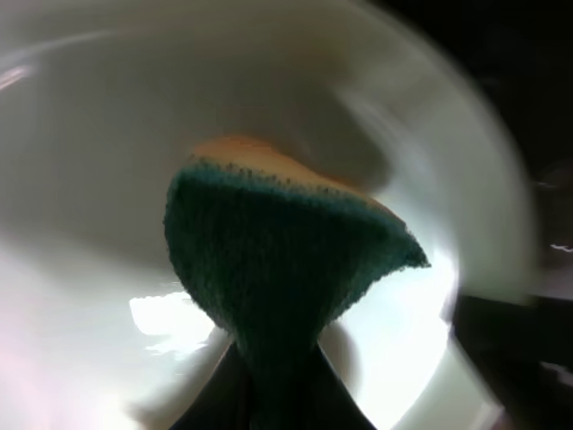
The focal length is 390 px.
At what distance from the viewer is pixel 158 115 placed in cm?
9.9

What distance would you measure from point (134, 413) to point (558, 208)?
149 mm

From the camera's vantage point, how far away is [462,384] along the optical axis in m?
0.133

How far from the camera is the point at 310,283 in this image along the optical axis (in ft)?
0.269

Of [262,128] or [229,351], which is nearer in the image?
[229,351]

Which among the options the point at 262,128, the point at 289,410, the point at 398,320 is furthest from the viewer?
the point at 398,320

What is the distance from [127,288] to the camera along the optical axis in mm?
112

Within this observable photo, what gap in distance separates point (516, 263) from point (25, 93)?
0.153m

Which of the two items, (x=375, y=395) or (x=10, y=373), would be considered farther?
(x=375, y=395)

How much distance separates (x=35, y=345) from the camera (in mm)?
106

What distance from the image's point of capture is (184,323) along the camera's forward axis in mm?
119

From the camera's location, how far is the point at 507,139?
0.113m

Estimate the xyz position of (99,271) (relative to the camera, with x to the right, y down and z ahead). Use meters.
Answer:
(-0.054, 0.016, 0.109)

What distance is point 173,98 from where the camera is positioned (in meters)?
0.098

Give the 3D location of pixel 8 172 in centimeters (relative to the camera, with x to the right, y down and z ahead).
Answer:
(-6.3, -1.0, 8.5)

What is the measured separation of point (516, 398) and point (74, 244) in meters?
0.124
